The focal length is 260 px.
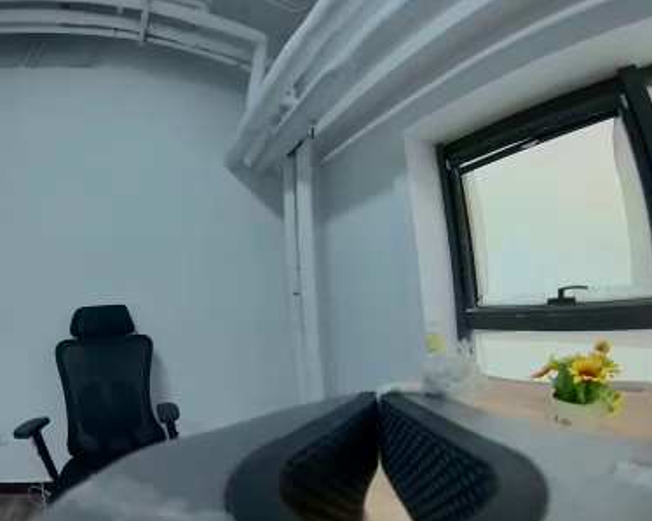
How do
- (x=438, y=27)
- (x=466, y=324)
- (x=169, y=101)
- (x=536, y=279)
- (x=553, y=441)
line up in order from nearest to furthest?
1. (x=553, y=441)
2. (x=438, y=27)
3. (x=536, y=279)
4. (x=466, y=324)
5. (x=169, y=101)

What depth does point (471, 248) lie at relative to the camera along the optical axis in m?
1.127

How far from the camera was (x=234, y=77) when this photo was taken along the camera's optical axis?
5.935 feet

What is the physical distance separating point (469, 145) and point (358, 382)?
4.621 feet

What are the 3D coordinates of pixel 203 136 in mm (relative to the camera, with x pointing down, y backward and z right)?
(-844, -1676, -871)

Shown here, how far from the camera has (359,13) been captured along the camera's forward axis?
3.751 ft

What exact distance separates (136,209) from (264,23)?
1673 mm

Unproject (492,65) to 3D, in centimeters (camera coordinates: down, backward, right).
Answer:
(-72.1, -69.3, 57.8)

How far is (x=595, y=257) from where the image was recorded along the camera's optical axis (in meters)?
0.679

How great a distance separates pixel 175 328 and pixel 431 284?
1445mm

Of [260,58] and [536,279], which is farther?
[260,58]

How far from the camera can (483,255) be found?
3.633 ft

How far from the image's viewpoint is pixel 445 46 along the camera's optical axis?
79.4 centimetres

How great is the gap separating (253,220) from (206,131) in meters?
0.716

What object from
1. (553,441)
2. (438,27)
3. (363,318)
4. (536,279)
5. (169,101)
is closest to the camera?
(553,441)

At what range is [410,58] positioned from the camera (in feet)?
2.908

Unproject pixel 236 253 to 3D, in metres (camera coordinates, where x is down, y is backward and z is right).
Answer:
(-0.045, -1.732, -0.597)

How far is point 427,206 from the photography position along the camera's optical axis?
1105mm

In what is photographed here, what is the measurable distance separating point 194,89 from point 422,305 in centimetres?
206.5

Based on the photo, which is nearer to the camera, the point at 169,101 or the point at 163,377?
the point at 163,377

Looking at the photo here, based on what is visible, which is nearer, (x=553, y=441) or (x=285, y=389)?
(x=553, y=441)

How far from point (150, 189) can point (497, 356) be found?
2121 millimetres

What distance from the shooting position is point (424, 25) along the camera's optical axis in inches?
26.28
